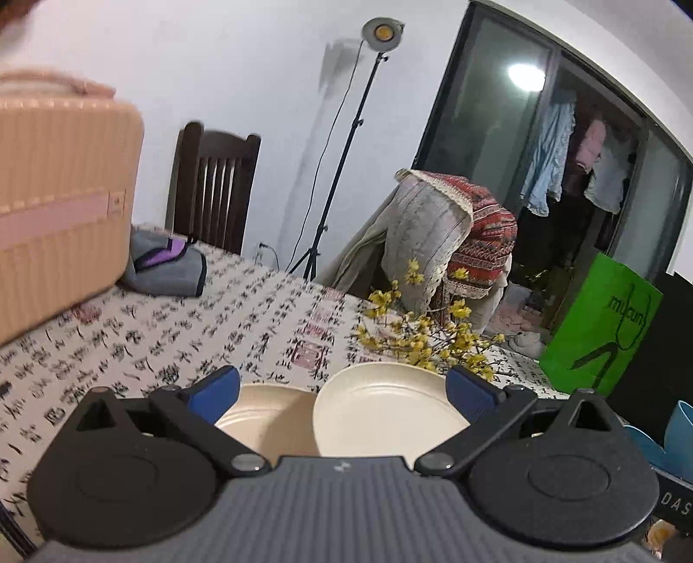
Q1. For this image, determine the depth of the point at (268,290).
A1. The point at (268,290) sits about 21.2 in away.

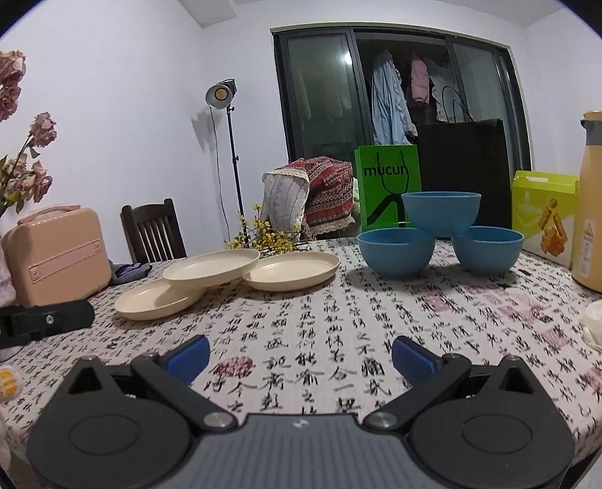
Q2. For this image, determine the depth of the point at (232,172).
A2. The point at (232,172) sits about 81.9 in away.

